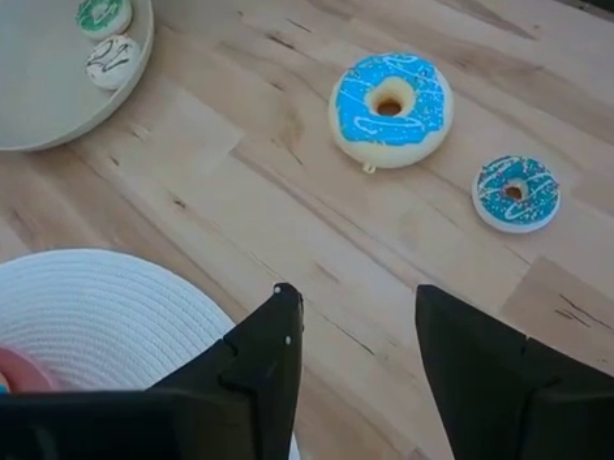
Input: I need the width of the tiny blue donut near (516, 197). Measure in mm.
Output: Just about 49 mm.
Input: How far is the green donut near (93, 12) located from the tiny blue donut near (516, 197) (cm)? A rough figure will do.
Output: It comes to 39 cm.
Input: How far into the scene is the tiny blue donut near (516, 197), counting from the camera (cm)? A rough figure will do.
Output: Maybe 26 cm.
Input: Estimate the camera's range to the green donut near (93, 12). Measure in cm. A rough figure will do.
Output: The camera is 38 cm from the green donut near (93, 12).
